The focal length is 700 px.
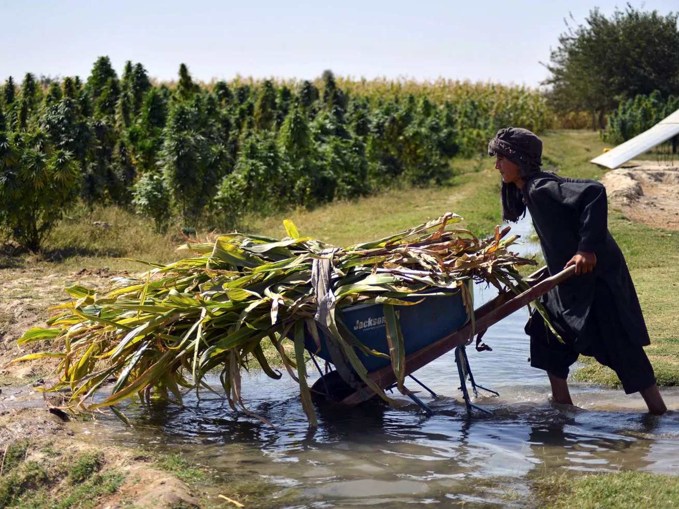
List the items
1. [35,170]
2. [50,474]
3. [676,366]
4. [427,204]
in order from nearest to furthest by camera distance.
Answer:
1. [50,474]
2. [676,366]
3. [35,170]
4. [427,204]

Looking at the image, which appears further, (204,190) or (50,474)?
(204,190)

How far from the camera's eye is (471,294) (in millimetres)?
3942

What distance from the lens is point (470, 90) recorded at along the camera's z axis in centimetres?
3624

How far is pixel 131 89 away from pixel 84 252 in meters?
12.1

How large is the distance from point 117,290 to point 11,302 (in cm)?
261

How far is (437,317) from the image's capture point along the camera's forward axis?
3.94 m

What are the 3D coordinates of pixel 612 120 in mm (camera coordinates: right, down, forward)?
(10690, -5264, 27563)

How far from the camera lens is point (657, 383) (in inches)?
187

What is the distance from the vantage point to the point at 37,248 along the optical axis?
9.17m

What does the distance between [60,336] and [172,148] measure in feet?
25.2

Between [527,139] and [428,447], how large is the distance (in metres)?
1.81

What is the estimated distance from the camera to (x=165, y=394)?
397cm

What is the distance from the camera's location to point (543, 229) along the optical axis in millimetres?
4041

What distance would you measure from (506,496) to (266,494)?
1051 millimetres

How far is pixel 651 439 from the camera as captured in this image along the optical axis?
3838mm

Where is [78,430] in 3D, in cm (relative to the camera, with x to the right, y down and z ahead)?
(-141, 95, 377)

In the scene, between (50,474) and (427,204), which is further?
(427,204)

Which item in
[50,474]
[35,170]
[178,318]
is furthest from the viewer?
[35,170]

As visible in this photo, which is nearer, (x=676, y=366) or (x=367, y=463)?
(x=367, y=463)

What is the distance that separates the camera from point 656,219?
1182 centimetres

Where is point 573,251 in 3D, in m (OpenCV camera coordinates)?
(1.31, -0.02, 3.95)

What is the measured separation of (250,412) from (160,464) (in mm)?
1025
